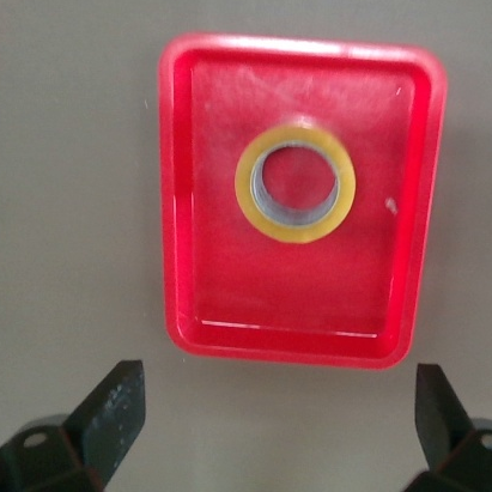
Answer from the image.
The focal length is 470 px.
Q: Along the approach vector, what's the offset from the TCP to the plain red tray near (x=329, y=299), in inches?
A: 13.5 inches.
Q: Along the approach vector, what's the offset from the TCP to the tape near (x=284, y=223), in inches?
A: 11.7 inches.
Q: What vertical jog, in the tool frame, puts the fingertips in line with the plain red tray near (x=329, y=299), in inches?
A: It's 3.3 inches down.
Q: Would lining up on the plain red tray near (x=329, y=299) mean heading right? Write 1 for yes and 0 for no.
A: 1
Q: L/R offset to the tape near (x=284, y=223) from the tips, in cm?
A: About 1.7 centimetres left, I think.
